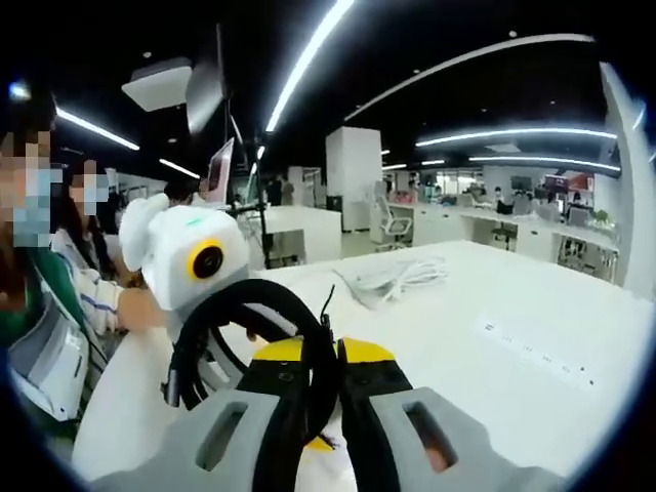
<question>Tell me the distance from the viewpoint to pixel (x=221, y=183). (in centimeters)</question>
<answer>68.6 cm</answer>
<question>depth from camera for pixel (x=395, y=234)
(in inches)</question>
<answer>117.4 in</answer>
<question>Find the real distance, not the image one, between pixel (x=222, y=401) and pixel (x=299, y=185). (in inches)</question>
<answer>207.2 in</answer>
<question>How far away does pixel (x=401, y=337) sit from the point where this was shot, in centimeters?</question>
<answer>27.7 cm</answer>
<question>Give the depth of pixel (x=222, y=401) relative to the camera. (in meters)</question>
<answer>0.052 m</answer>
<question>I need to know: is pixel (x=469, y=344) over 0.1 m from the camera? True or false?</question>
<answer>true</answer>
